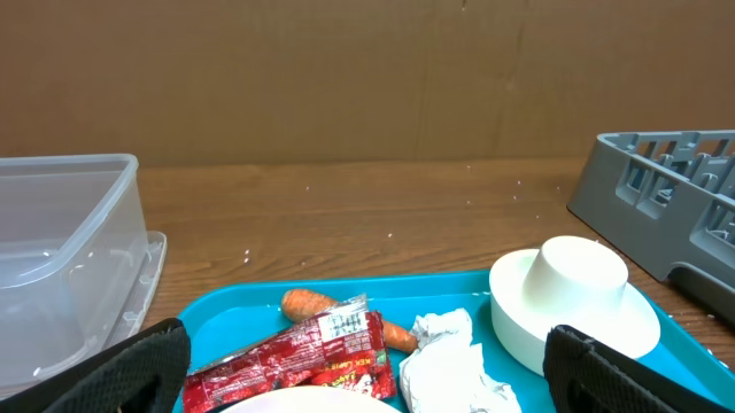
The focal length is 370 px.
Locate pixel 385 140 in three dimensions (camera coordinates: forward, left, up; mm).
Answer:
(621, -28, 112)

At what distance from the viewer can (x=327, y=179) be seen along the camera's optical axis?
0.573 meters

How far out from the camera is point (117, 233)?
301mm

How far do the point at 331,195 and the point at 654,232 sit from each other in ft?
1.261

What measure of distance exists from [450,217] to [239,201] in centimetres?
28.3

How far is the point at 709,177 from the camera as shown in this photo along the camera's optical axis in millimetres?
498

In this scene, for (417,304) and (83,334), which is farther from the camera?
(417,304)

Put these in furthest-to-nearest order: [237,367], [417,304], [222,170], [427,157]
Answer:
[427,157] → [222,170] → [417,304] → [237,367]

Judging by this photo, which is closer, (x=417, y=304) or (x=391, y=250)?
(x=417, y=304)

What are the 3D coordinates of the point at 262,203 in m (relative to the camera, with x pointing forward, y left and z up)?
(0.504, 0.143, 0.006)

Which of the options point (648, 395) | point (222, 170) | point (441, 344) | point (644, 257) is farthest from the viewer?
point (222, 170)

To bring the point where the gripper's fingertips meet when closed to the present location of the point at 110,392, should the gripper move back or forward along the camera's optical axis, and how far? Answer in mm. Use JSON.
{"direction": "back", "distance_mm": 28}

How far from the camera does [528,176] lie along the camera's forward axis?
60.7cm

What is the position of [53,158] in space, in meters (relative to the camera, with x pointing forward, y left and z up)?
(0.345, 0.294, 0.046)

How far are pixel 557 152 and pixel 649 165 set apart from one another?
297mm

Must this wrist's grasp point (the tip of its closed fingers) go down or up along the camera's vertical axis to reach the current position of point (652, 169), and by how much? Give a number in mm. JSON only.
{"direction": "up", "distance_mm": 75}

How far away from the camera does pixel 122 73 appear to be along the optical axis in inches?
20.28

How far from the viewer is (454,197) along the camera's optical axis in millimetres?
535

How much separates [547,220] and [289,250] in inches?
13.08

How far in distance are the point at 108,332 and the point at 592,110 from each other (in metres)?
0.752

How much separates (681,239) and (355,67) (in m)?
0.451

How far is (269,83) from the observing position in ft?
1.804

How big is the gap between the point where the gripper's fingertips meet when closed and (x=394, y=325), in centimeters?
21.1

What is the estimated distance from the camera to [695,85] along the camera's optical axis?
0.663 m

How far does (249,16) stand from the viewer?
0.503 m

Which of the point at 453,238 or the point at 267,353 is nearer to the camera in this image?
the point at 267,353

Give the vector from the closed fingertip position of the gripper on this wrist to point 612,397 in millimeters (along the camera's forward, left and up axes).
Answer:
(-25, -48, -3)
